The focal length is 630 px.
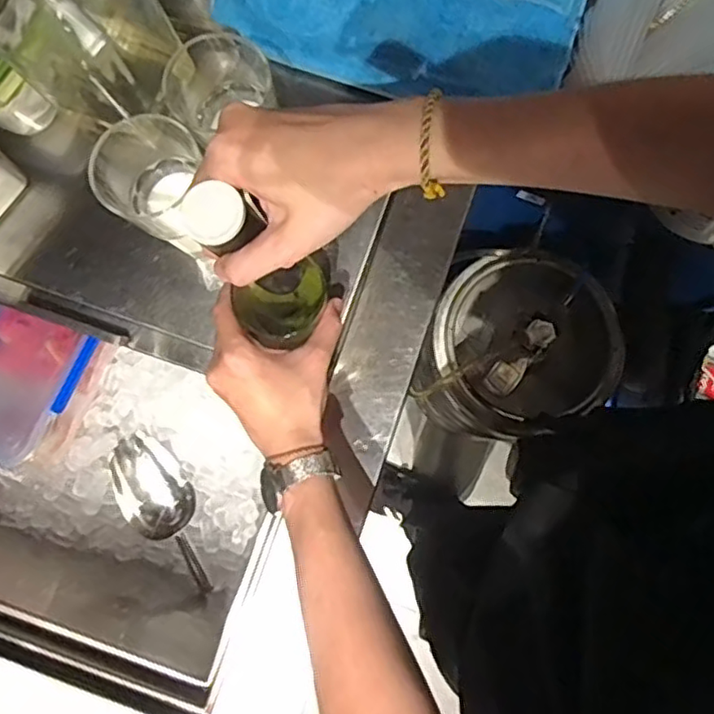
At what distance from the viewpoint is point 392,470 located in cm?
130.5

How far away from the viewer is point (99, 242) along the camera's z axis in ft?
2.013

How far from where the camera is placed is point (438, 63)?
593 millimetres

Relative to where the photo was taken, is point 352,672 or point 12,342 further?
point 12,342

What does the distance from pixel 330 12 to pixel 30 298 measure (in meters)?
0.401

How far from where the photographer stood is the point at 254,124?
30.0cm

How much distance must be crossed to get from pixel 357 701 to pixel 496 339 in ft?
1.887

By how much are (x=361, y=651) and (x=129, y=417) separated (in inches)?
22.22

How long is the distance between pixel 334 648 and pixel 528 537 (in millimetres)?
131

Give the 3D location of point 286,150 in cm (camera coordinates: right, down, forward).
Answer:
(-3.4, -9.9, 29.7)

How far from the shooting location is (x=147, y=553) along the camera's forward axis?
2.721 ft

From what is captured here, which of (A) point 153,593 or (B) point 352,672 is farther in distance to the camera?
(A) point 153,593

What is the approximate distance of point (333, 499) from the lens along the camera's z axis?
41.5 cm

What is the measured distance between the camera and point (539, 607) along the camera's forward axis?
0.370 m

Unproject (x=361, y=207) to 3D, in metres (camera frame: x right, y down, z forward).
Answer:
(0.003, -0.074, 0.308)

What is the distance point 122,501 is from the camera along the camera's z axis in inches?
31.58

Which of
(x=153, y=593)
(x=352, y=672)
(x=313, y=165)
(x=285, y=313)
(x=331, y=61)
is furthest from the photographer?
(x=153, y=593)

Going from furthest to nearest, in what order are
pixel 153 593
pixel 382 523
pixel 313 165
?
pixel 382 523 > pixel 153 593 > pixel 313 165

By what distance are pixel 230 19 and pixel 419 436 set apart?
0.959 m

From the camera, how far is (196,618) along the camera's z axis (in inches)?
31.42

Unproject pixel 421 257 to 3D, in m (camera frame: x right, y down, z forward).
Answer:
(0.061, -0.094, 0.586)

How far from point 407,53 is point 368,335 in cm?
27.9

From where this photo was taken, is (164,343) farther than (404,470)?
No
